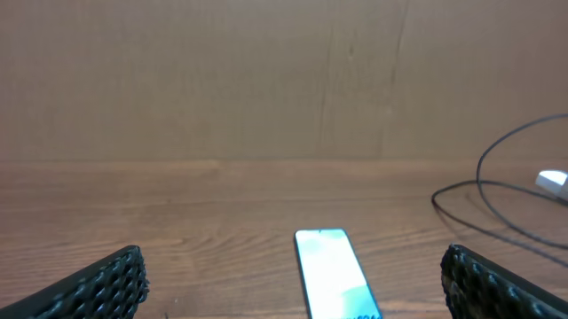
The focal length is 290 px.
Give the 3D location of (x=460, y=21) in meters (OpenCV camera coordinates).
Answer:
(0.352, -0.278, 0.572)

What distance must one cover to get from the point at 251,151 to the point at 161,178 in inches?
7.62

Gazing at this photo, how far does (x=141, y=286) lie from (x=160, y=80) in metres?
0.552

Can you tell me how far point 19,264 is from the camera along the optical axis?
1.153 feet

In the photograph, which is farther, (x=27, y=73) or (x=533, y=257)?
(x=27, y=73)

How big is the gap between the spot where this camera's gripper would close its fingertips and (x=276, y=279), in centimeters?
27.7

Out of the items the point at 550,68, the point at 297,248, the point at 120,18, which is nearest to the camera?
the point at 297,248

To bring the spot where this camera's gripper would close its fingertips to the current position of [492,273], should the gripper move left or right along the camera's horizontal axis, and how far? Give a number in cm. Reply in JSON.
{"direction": "right", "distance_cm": 5.4}

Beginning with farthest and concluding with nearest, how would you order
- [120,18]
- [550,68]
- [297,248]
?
[550,68] → [120,18] → [297,248]

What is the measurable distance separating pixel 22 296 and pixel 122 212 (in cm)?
15.9

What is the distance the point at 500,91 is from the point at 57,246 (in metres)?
0.878

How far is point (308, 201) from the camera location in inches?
19.79

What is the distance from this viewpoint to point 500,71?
0.624 m

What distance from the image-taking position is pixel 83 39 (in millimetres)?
520

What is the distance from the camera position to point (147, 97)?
0.573m

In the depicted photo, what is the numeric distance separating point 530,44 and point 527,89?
9.9 cm

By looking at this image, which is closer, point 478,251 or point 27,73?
point 478,251

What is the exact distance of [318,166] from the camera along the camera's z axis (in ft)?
2.066

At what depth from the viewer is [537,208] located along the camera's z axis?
51.6 centimetres

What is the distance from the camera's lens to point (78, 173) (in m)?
0.556

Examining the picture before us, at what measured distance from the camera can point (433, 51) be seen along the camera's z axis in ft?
1.949

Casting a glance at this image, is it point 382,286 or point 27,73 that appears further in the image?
point 27,73

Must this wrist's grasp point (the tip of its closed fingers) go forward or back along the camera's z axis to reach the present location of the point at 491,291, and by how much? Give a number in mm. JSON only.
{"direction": "back", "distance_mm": 24}

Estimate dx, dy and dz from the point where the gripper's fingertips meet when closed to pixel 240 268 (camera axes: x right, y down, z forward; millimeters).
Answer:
(-54, 102, 267)

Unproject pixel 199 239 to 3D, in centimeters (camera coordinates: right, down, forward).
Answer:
(-12.0, 11.2, 40.5)

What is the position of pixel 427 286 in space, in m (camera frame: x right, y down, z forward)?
(0.174, 0.154, 0.348)

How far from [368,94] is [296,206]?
11.94 inches
